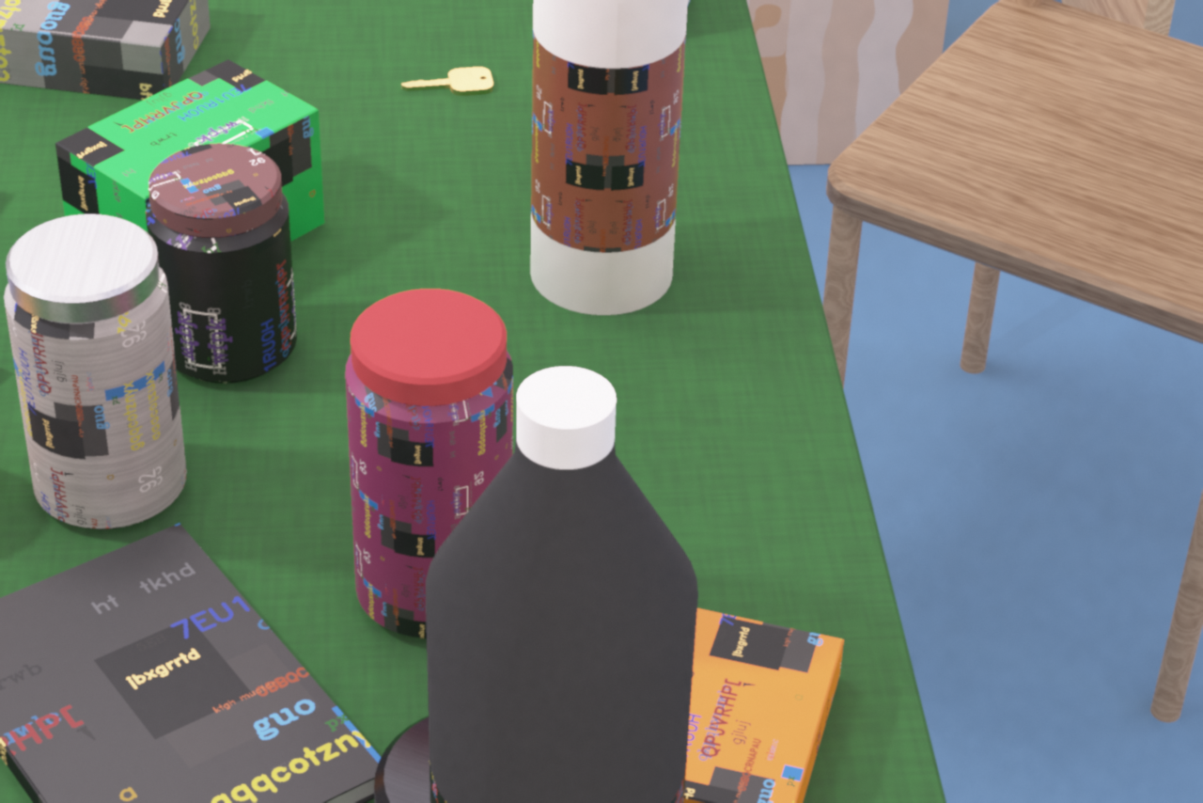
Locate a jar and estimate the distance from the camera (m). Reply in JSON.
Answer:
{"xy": [225, 260], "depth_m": 1.194}

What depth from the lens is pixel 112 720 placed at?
1.049m

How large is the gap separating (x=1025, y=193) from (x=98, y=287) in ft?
4.163

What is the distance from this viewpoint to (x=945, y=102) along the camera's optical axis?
230.8 cm

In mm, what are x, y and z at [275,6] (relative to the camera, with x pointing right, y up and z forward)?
(-202, 245, 1539)

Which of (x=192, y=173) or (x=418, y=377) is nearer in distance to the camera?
(x=418, y=377)

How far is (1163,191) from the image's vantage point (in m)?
2.202

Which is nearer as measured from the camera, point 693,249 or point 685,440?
point 685,440

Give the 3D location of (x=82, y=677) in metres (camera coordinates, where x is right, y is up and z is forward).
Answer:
(-0.223, -0.119, 1.068)

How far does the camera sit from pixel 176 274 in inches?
47.40

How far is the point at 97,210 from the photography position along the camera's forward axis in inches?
50.48

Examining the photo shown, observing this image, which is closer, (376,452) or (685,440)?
(376,452)

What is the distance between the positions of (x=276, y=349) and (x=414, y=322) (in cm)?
21.6

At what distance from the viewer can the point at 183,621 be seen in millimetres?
1096

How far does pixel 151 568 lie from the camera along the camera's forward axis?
3.683 feet

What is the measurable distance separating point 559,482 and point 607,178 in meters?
0.513

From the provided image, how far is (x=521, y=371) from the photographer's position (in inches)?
49.68

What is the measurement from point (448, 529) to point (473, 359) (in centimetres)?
8.2
